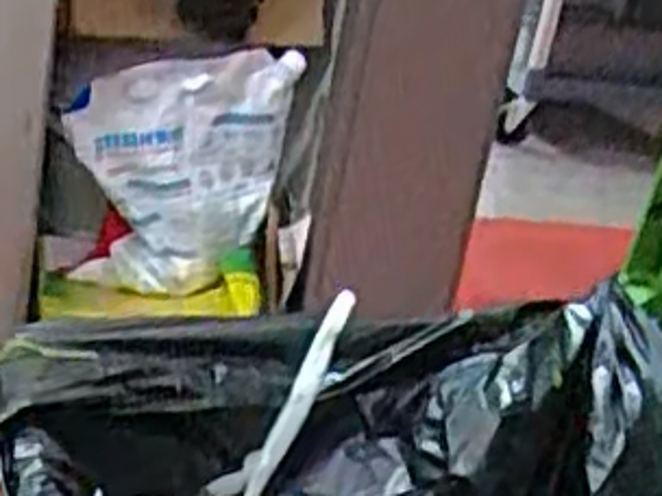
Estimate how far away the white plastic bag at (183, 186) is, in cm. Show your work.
Edge pixels: (183, 58), (183, 293)
Physical size ≈ 29.1 cm
Apparent size = 293 - 58 = 235 px
Focal length ≈ 1330 px
Distance from the camera = focal length * physical size / apparent size = 1330 * 29.1 / 235 = 164.7 cm
